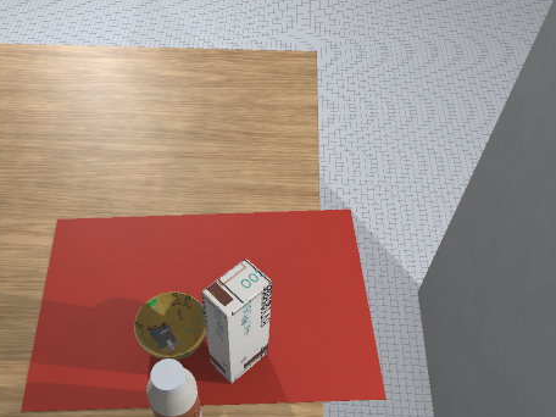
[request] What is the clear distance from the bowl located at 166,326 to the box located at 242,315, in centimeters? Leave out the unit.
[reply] 1.1
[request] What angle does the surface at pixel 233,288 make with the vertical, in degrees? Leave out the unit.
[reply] 90
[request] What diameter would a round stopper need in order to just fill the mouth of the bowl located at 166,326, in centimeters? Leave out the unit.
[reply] 7.8
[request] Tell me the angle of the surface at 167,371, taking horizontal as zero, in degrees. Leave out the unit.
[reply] 0
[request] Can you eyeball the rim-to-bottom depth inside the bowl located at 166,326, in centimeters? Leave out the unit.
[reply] 3.2
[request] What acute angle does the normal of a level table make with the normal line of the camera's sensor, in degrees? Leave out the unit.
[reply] 40
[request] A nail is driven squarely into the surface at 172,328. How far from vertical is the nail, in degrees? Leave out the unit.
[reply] 0
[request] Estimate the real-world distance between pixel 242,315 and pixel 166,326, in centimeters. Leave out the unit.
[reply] 16.5
